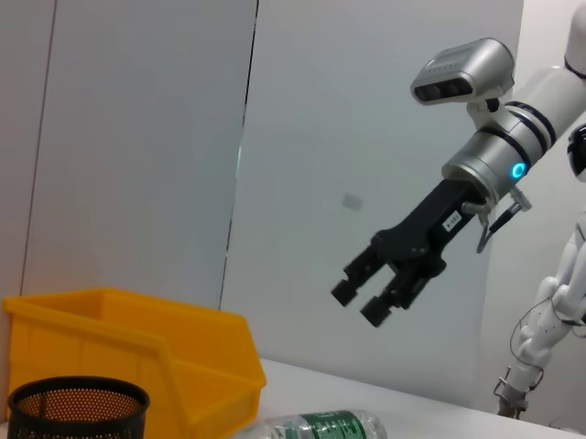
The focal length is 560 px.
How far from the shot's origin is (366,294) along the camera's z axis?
835mm

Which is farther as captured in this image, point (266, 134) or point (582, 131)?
point (582, 131)

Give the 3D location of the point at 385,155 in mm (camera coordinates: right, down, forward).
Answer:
(148, -100, 833)

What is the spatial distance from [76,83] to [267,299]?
450mm

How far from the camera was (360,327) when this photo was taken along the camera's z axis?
836 millimetres

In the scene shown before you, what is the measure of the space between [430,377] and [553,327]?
1.229 meters

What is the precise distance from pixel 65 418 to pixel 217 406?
138 mm

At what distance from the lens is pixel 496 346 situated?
2428 mm

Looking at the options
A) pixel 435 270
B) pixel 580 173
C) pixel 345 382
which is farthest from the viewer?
pixel 580 173

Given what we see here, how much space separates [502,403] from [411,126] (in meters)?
1.508

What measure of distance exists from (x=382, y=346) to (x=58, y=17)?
0.595m

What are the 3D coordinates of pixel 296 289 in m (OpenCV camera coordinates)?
(0.015, 0.106, 0.873)

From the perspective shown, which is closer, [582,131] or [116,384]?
[116,384]

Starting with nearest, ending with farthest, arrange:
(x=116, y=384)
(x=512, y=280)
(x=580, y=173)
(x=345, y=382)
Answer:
(x=116, y=384) < (x=345, y=382) < (x=580, y=173) < (x=512, y=280)

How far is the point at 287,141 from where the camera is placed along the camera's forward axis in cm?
88.4

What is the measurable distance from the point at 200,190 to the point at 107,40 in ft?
0.886

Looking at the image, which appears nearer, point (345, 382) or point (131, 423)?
point (131, 423)

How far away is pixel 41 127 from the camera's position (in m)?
0.543

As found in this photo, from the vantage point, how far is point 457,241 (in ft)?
2.615

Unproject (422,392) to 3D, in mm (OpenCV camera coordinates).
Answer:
(192, 243, 796)

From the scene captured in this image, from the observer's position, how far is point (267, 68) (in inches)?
35.31

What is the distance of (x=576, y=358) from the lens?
2347mm

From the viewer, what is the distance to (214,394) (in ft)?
1.850
